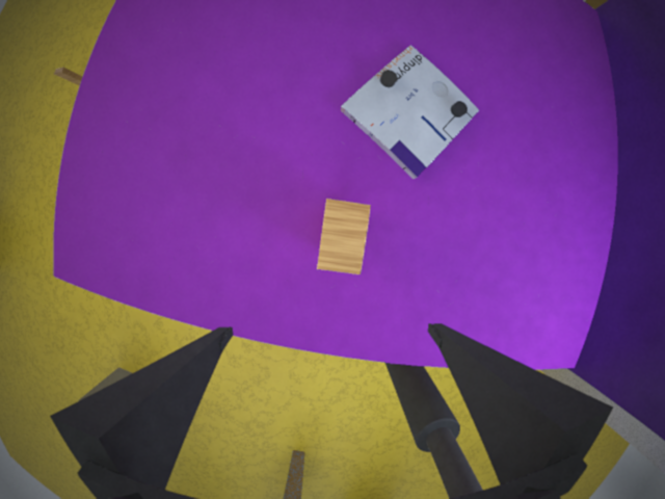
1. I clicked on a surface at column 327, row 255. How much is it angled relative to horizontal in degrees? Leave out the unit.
0
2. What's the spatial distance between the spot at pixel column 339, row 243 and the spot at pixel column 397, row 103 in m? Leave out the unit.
0.24
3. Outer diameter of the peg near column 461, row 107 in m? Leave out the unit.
0.02
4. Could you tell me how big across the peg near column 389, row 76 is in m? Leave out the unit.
0.02
